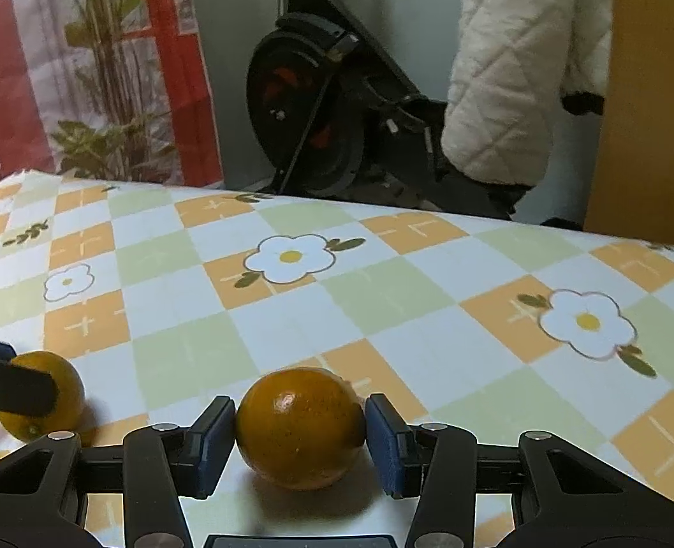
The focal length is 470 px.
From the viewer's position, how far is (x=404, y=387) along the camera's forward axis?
8.13 inches

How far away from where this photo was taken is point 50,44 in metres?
0.73

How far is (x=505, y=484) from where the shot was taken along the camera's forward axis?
0.279ft

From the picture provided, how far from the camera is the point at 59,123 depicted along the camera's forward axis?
0.82 m

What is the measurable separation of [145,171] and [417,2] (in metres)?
0.83

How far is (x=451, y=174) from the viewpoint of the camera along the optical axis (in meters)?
0.93

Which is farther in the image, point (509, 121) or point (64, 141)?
point (64, 141)

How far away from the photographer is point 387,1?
116.9 cm

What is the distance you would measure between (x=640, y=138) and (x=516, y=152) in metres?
0.24

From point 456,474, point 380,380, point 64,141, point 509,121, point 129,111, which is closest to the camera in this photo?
point 456,474

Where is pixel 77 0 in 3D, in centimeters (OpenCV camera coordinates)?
(-50.1, -55.2, 72.9)

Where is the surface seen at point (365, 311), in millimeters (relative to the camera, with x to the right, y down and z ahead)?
(15, 19, 251)

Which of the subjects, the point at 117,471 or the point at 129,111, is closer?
the point at 117,471

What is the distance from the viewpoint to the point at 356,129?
109.3 cm

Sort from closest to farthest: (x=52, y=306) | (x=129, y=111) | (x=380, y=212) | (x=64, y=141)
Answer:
(x=52, y=306) → (x=380, y=212) → (x=64, y=141) → (x=129, y=111)

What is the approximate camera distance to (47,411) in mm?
157

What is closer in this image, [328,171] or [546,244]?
[546,244]

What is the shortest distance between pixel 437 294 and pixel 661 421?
13.9 cm

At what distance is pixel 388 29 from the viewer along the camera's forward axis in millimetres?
1215

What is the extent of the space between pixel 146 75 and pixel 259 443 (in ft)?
3.25

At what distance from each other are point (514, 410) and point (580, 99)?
55.1 cm

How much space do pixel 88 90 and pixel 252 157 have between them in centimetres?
70.9

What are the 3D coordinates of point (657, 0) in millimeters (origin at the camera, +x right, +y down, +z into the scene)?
(284, -240, 294)
